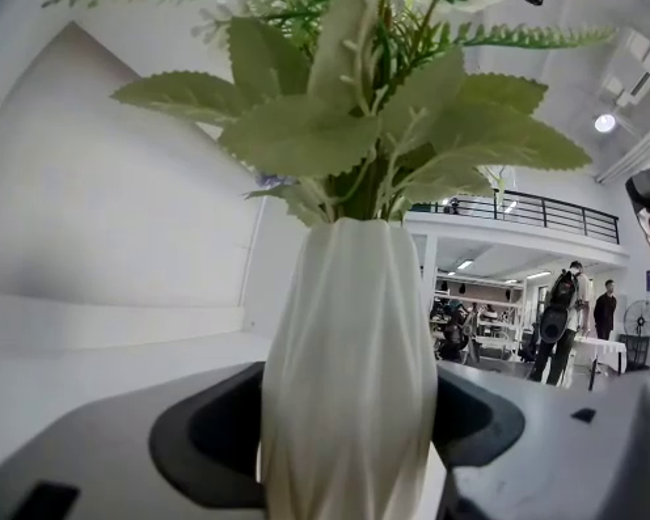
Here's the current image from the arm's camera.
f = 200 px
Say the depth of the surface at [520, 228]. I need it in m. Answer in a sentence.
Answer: Looking through the camera, the surface at [520, 228] is about 3.013 m away.
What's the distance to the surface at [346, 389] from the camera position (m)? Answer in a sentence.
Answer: From the lens, the surface at [346, 389] is about 0.070 m away.
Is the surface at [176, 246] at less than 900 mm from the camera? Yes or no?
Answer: Yes.
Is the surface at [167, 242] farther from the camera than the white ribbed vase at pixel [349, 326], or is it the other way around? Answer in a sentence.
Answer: Comparing how far the surface at [167, 242] and the white ribbed vase at pixel [349, 326] are from the camera, the farther is the surface at [167, 242].
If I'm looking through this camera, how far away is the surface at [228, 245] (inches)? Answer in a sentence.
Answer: In this image, the depth of the surface at [228, 245] is roughly 22.6 in.
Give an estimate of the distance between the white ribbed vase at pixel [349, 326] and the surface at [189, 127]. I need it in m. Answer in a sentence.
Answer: The distance of the white ribbed vase at pixel [349, 326] from the surface at [189, 127] is about 0.577 m.
